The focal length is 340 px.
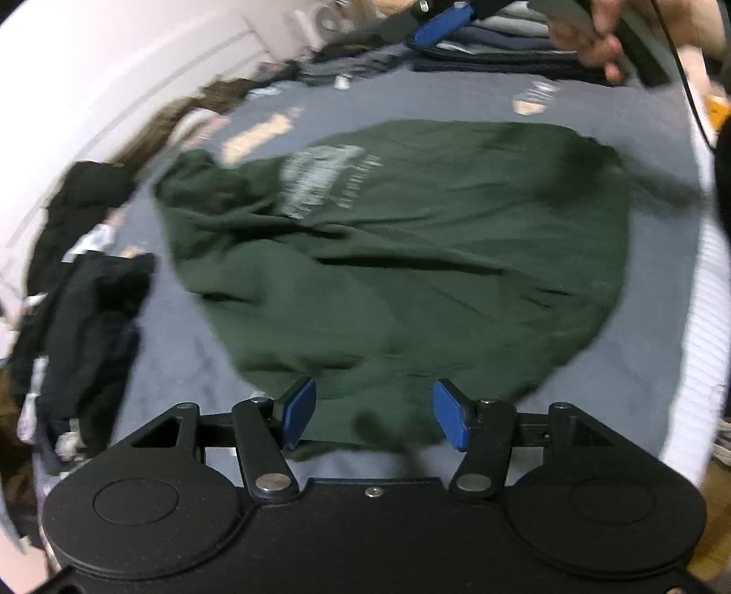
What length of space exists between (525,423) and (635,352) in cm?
17.3

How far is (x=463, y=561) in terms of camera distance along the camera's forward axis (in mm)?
40

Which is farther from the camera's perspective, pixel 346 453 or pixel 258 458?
pixel 346 453

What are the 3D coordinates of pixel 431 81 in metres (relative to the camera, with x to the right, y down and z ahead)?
(0.117, -0.451, 0.587)

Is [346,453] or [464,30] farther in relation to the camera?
[464,30]

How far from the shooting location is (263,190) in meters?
0.41

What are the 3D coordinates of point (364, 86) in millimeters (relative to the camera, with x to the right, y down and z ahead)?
(-24, -521, 706)

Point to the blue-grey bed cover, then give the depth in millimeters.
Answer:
[457,98], 505 millimeters

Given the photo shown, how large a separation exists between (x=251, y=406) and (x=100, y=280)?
50.3cm

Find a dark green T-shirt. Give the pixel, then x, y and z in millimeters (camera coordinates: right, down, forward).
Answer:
(402, 255), at (23, -39, 280)

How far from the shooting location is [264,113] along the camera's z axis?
89.9 cm

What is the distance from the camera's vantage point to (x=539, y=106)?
0.41m

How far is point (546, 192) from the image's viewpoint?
10.47 inches

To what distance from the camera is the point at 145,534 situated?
3.9 cm

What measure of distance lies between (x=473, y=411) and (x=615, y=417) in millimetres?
151

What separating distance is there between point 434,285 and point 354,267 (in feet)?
0.25

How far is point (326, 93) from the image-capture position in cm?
78.0

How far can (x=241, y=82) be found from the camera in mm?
1240

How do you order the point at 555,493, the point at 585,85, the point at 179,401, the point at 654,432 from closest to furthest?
1. the point at 555,493
2. the point at 654,432
3. the point at 179,401
4. the point at 585,85
